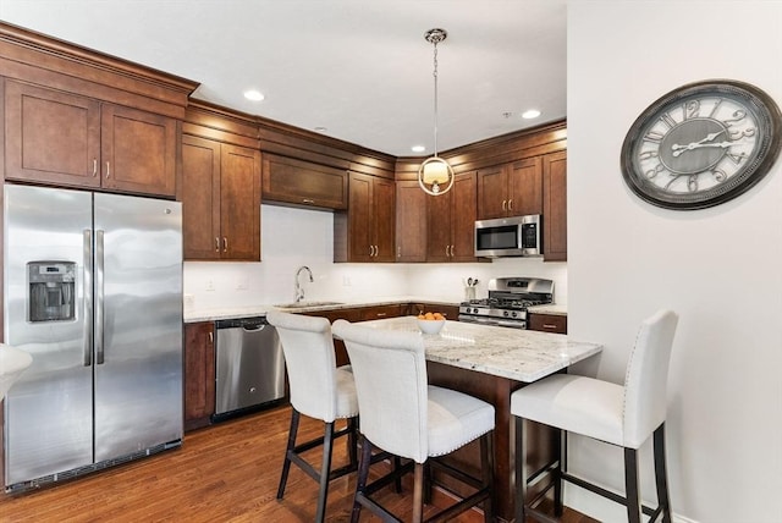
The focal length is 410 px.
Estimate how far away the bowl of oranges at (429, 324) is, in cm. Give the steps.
Edges: (417, 320), (445, 320)
True size ≈ 16.7 cm
Size in pixels = 445 - 417 = 28 px
Distance from the camera = focal length × true size / size in pixels = 410 × 16.7 / 28 = 244.5 cm
